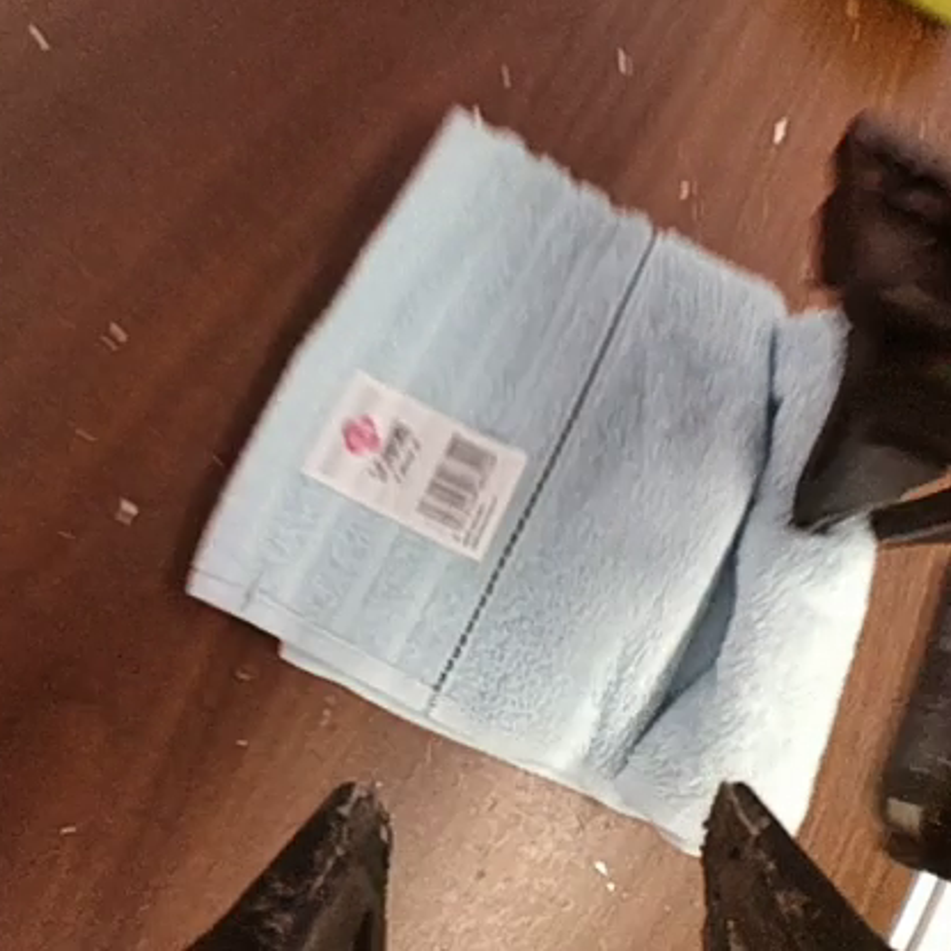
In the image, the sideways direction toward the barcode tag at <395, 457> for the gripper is left.
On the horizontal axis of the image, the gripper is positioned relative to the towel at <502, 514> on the right.
